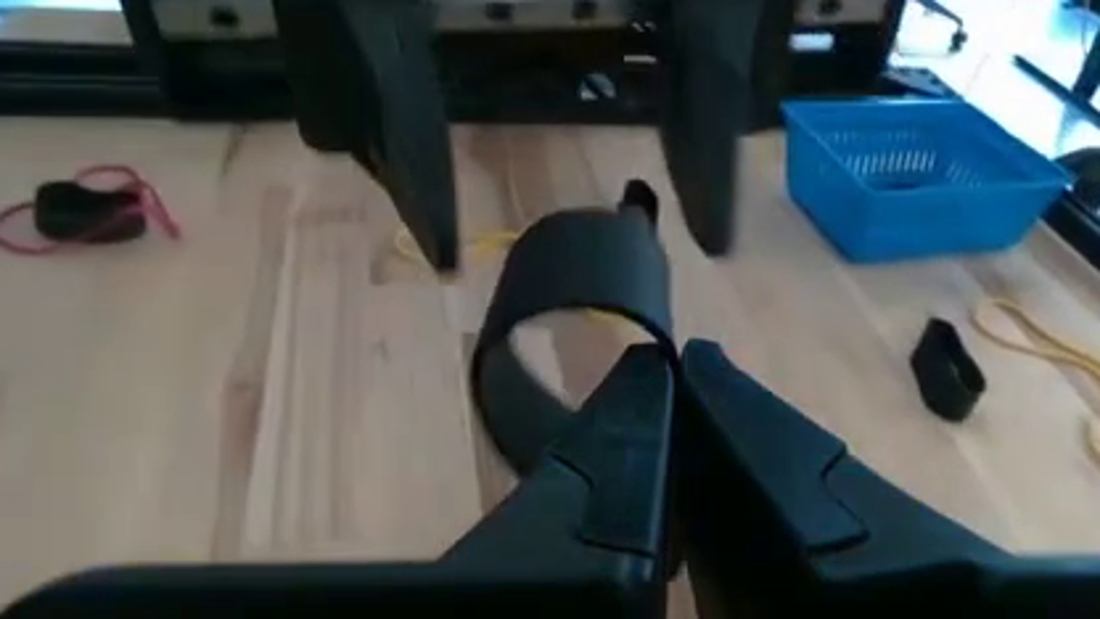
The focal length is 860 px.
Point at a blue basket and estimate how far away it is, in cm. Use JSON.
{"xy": [895, 152], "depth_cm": 60.1}
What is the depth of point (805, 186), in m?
0.55
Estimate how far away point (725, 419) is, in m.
0.08
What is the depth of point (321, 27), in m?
0.17
